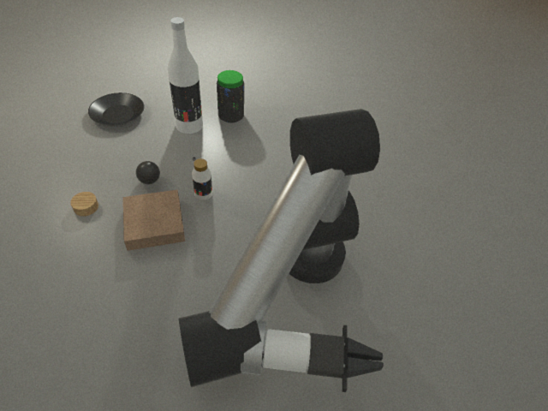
the bottle at <202, 180> vs the jar at <230, 96>, which is further away
jar
How much more depth does the point at <408, 273> have than the point at <199, 322> (cm)?
26.2
depth from camera for the point at <454, 199>
(Unit: cm)
106.5
Find the distance between the plate at <116, 109> and the camera. (Unit: cm)
121.3
